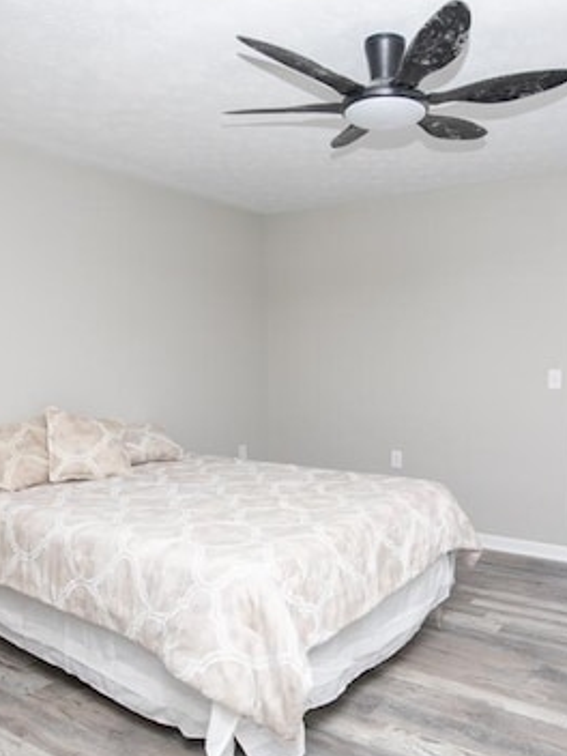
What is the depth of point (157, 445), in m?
3.83
